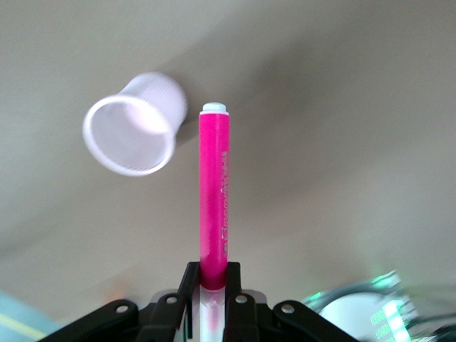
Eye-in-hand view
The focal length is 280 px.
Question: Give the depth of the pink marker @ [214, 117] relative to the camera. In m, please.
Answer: approx. 0.127 m

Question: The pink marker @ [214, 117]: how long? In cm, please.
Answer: approx. 9.7 cm

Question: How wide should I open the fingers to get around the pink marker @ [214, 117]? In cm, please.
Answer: approx. 1.4 cm

